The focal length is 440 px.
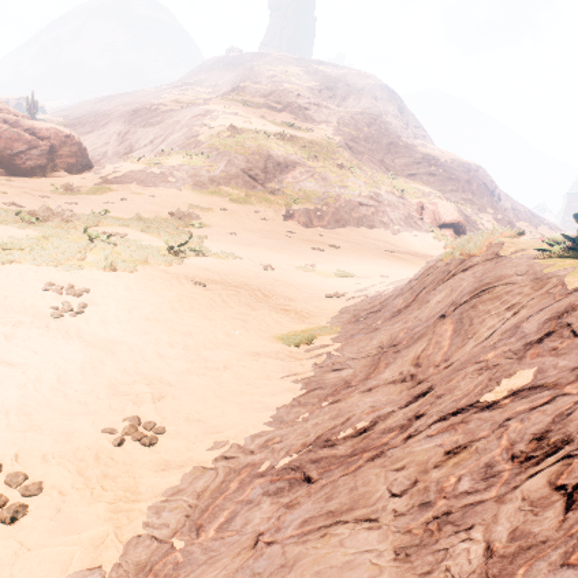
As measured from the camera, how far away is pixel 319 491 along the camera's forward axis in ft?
8.97

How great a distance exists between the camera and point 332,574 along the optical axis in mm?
1891

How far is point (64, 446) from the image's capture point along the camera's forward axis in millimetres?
4100

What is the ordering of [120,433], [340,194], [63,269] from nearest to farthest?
[120,433]
[63,269]
[340,194]

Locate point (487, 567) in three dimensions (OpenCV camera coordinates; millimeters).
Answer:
(627, 869, 1513)

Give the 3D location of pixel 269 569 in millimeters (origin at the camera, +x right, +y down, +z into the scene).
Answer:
(-88, 1249, 2147)

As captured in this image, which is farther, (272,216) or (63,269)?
(272,216)

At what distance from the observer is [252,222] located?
22626mm

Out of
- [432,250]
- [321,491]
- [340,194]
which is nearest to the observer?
[321,491]

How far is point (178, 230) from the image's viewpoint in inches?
655

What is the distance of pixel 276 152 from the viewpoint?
106 feet

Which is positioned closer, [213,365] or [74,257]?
[213,365]

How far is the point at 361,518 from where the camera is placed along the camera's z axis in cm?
219

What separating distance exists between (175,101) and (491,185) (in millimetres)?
45656

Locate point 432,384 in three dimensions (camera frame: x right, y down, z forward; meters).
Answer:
(1.12, 0.72, 3.54)

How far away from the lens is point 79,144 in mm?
26424

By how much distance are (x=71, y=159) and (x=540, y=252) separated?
89.2 feet

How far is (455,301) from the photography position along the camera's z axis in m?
4.84

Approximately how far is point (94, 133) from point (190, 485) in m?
57.4

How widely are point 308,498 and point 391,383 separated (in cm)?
169

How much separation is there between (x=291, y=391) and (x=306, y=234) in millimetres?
18926

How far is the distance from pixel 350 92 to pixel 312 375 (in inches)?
2665

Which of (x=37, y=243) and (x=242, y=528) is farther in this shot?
(x=37, y=243)
